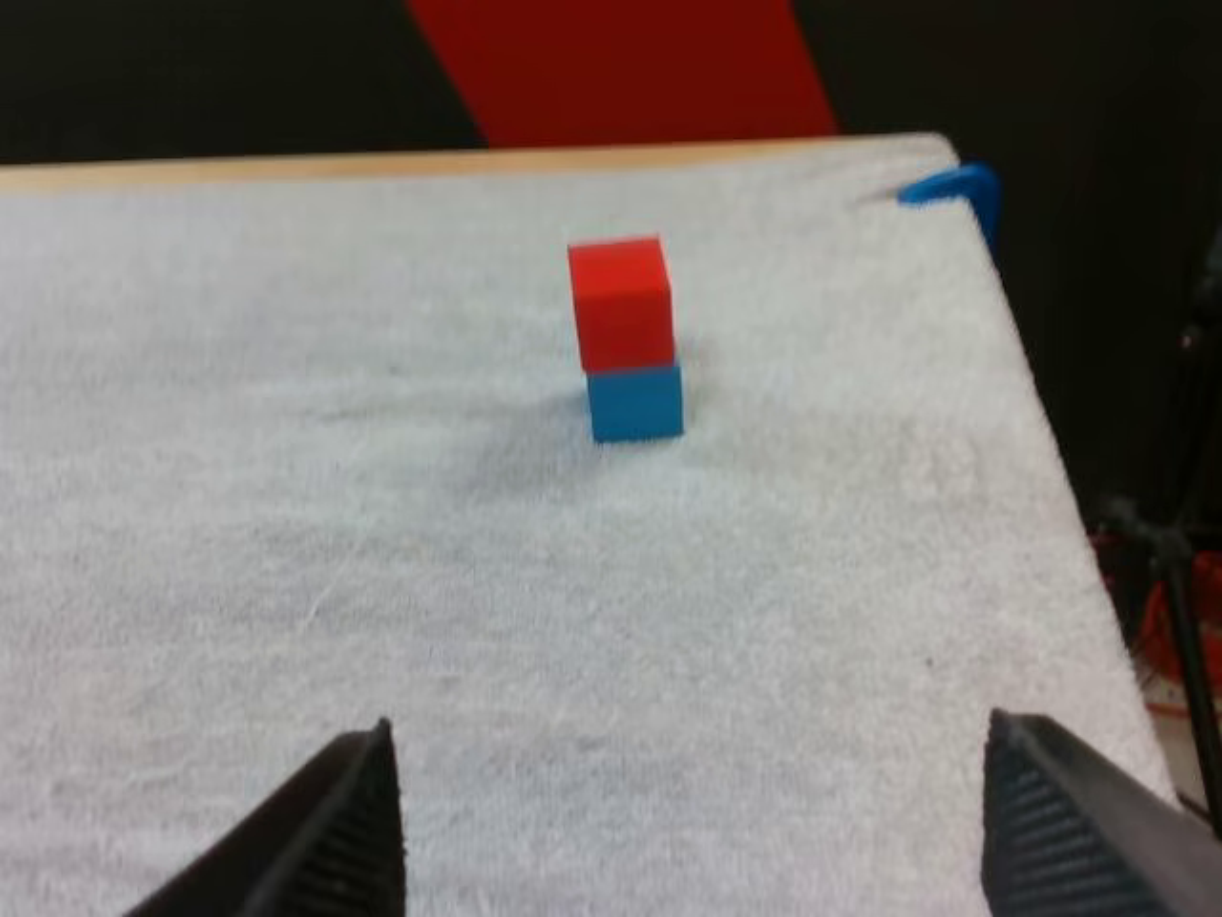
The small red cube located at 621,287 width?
1.5 in or so.
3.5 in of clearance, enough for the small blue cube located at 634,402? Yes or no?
Yes
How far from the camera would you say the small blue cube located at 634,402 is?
Its depth is about 19.5 in.
